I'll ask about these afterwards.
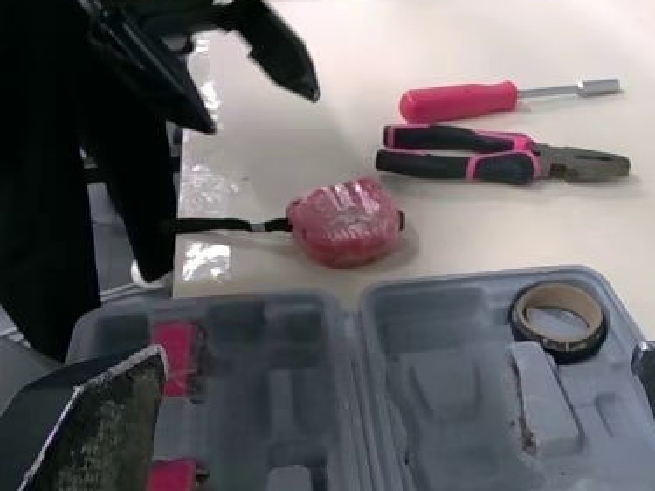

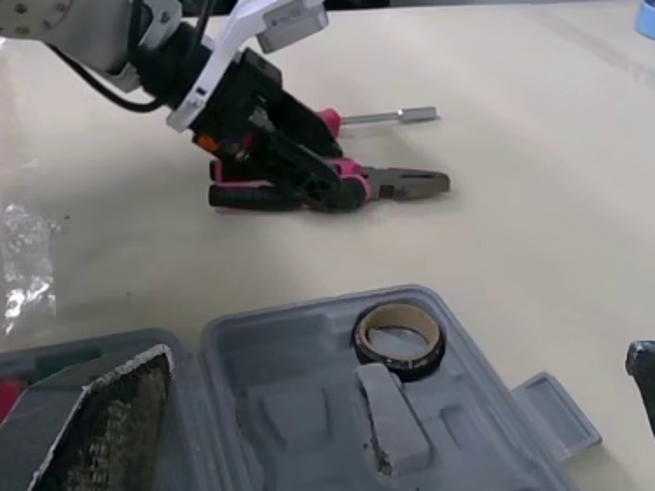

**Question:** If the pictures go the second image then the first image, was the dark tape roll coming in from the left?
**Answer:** Yes

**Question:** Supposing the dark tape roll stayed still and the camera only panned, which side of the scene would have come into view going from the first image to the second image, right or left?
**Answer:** Right

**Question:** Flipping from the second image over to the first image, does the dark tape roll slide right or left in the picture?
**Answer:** Right

